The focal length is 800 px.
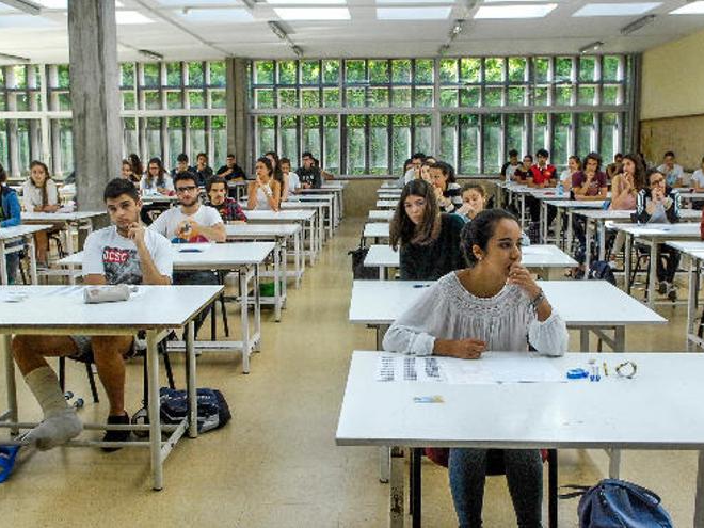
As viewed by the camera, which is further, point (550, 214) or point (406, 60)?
point (406, 60)

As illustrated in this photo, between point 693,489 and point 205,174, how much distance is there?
39.9ft

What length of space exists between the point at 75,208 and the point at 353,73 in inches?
332

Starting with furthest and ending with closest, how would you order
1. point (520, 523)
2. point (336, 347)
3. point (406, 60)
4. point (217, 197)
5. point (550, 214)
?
point (406, 60), point (550, 214), point (217, 197), point (336, 347), point (520, 523)

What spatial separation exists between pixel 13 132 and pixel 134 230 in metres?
14.4

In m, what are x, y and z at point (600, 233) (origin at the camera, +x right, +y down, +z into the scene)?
(2.53, -0.32, 8.10)

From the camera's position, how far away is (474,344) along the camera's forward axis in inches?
109

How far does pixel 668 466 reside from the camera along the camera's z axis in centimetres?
364

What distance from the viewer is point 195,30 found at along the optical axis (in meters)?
12.3

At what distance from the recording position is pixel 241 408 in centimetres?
456

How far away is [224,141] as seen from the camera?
16.9m

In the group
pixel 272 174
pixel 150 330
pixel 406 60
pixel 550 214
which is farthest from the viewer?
pixel 406 60

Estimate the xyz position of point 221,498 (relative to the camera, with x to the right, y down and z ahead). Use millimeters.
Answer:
(-552, 991, 3376)

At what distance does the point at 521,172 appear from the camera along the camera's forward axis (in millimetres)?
14098

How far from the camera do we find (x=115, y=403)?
3969mm

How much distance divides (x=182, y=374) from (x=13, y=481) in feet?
5.72

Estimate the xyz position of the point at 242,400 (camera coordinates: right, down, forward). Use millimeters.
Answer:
(-643, 803, 4697)

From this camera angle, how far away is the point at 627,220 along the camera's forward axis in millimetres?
8077

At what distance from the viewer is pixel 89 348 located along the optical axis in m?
3.89

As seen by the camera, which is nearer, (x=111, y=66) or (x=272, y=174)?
(x=111, y=66)

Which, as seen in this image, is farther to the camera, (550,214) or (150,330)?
(550,214)

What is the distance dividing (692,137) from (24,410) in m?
11.9

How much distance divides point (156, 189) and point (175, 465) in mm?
8972
